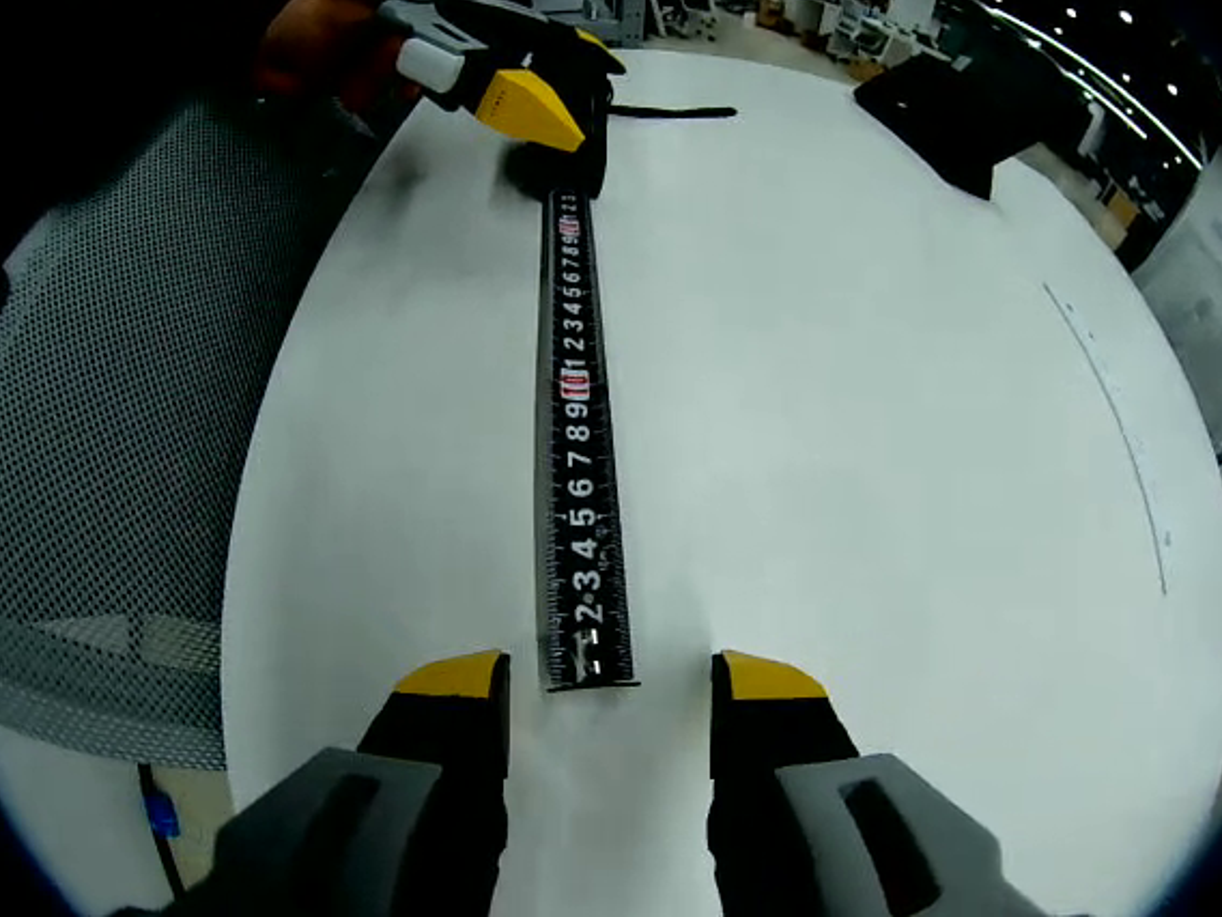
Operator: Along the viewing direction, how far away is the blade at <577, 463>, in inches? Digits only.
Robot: 5.8
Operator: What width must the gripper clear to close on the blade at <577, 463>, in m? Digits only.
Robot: 0.027
